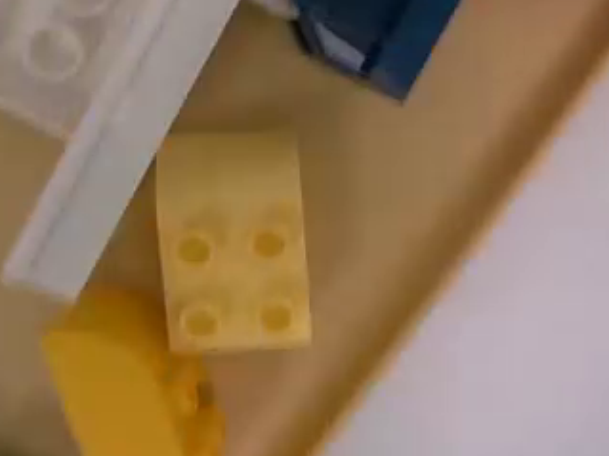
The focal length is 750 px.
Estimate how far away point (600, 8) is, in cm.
18.0
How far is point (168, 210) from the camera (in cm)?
16.4
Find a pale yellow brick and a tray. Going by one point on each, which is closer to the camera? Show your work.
Pale yellow brick: pixel (235, 245), depth ≈ 16.4 cm
Tray: pixel (434, 224), depth ≈ 18.5 cm
Compare the depths: 16.4 < 18.5
Answer: pale yellow brick
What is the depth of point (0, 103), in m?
0.17
